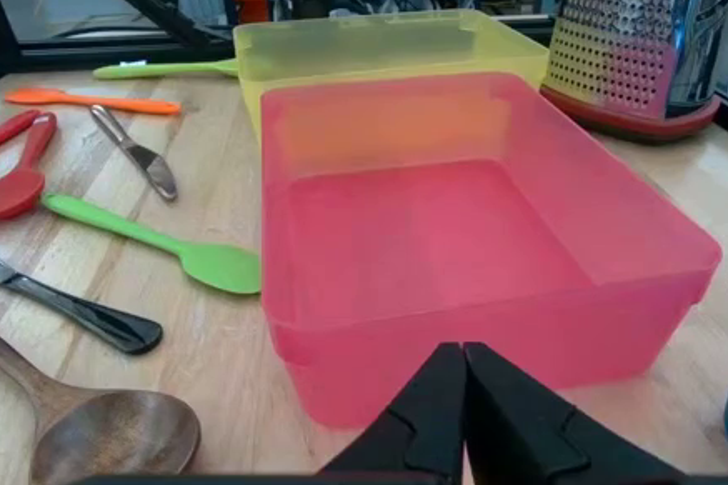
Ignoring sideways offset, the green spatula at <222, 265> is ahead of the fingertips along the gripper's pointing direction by 21 centimeters.
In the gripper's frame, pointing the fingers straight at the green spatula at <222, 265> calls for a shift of 12 centimeters to the left and 6 centimeters down.
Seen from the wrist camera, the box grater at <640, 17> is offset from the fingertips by 17 centimeters to the right.
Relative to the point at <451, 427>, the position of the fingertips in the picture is higher.
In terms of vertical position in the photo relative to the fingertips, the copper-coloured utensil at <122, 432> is further down.
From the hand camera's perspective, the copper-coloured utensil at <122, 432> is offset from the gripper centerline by 8 centimeters down.
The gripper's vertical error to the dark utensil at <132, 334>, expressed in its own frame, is 7 centimeters down.
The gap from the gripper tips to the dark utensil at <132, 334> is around 23 centimeters.
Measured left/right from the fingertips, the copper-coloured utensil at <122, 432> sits 13 centimeters to the left.
